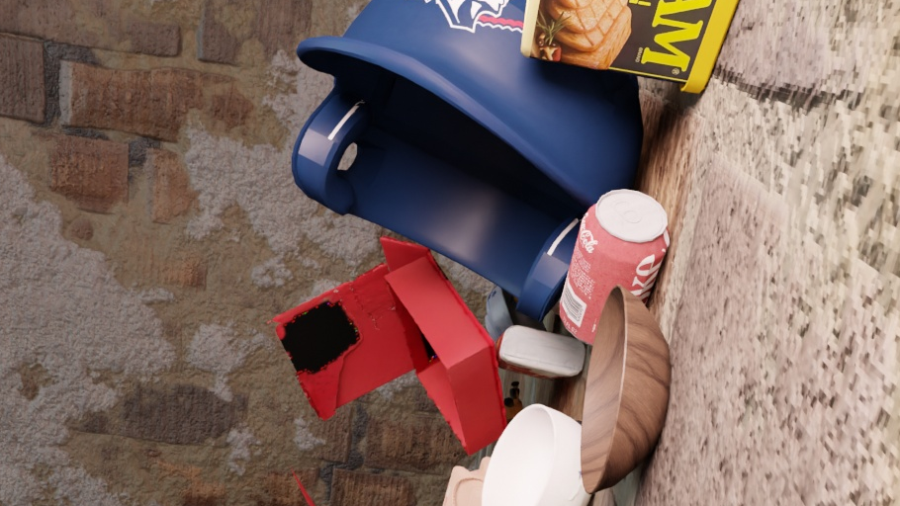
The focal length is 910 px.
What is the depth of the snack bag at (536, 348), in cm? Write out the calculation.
Edges: (497, 344), (583, 363)
Real span ≈ 9.1 cm
Span in pixels = √((583 − 497)² + (363 − 344)²) = 88 px
Distance = focal length × real span ÷ span in pixels = 910 × 9.1 ÷ 88 = 94.1 cm
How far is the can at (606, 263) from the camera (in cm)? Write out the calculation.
Edges: (642, 192), (586, 343)
Real span ≈ 10.0 cm
Span in pixels = √((642 − 586)² + (343 − 192)²) = 161 px
Distance = focal length × real span ÷ span in pixels = 910 × 10.0 ÷ 161 = 56.5 cm
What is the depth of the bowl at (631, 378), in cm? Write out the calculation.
Edges: (619, 287), (595, 492)
Real span ≈ 11.7 cm
Span in pixels = √((619 − 595)² + (492 − 287)²) = 206 px
Distance = focal length × real span ÷ span in pixels = 910 × 11.7 ÷ 206 = 51.7 cm
